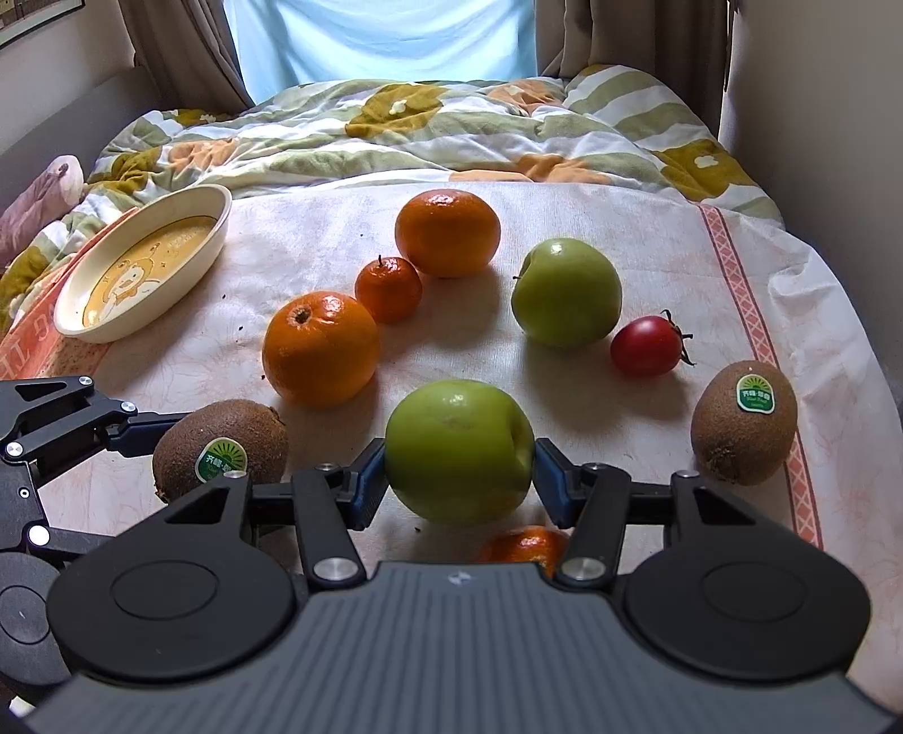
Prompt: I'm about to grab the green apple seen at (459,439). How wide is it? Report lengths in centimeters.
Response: 4.4 cm.

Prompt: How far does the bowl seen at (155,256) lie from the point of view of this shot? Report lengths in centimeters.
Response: 31.3 cm.

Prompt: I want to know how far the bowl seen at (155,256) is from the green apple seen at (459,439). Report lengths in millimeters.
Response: 362 mm.

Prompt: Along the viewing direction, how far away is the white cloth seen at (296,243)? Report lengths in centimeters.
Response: 30.0 cm.

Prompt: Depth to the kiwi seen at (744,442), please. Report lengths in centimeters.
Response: 13.3 cm.

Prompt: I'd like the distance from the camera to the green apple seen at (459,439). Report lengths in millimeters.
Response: 115 mm.

